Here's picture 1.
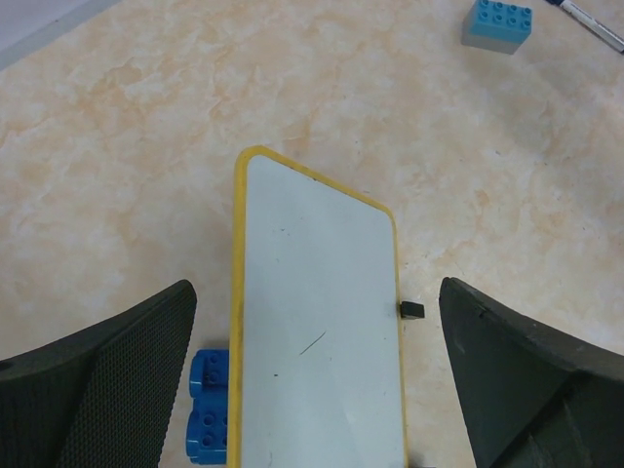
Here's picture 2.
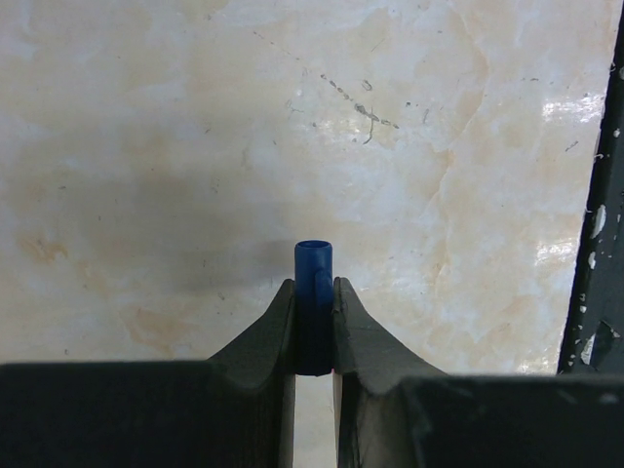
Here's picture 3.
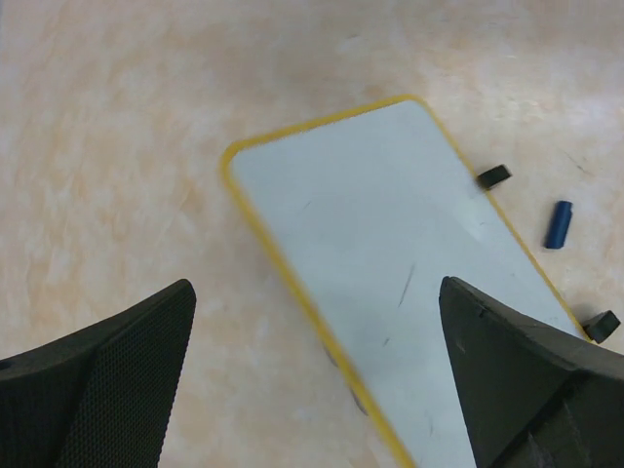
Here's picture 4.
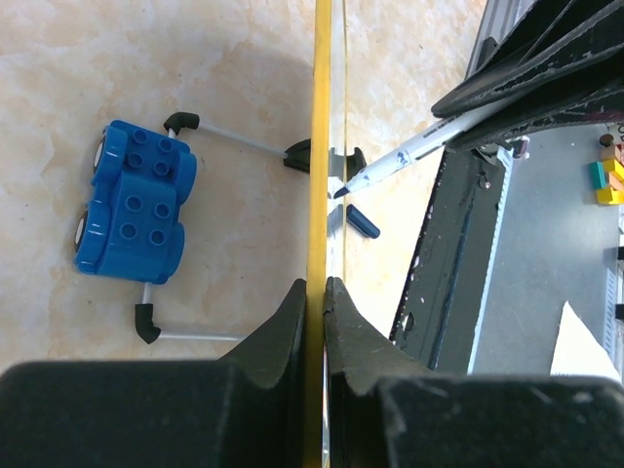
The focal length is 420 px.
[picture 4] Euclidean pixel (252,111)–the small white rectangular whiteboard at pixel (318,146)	215 mm
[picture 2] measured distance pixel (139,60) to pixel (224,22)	28 mm
